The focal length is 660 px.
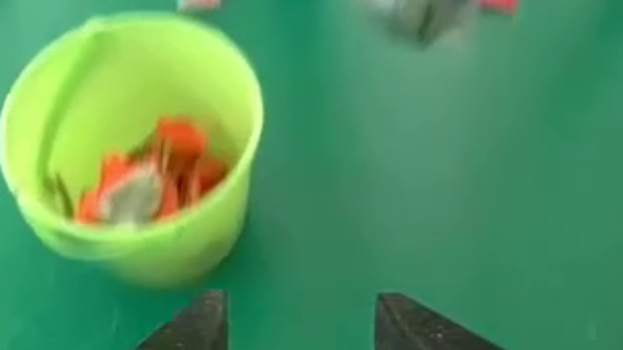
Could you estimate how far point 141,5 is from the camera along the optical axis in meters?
0.556

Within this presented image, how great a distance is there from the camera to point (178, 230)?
1.082ft

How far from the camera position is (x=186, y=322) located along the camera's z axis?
0.294 ft

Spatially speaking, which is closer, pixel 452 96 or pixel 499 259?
pixel 499 259

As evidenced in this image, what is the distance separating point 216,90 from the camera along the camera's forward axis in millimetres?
417

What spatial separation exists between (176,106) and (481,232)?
222 mm

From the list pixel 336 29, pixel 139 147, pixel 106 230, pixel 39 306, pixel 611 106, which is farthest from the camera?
pixel 336 29

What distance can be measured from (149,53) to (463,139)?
23.1 centimetres

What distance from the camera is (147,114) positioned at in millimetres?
443

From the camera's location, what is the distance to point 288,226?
45.2 centimetres

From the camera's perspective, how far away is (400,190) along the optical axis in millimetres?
468

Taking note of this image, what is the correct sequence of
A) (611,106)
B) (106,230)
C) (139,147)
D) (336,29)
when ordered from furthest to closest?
(336,29) > (611,106) > (139,147) > (106,230)

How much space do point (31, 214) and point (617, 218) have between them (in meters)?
0.372

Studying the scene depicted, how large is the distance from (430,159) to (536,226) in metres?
0.084

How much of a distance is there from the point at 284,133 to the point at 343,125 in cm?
4.4

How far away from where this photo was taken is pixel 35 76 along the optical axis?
0.375 m

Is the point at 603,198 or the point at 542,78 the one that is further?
the point at 542,78

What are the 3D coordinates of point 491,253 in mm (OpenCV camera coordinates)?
(117, 52, 444)

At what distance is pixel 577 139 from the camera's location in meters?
0.491

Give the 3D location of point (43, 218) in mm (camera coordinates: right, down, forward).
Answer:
(-137, 22, 324)

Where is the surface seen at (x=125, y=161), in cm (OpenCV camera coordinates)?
(-12.9, -0.9, 44.7)

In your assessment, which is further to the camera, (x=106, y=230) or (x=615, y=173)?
(x=615, y=173)
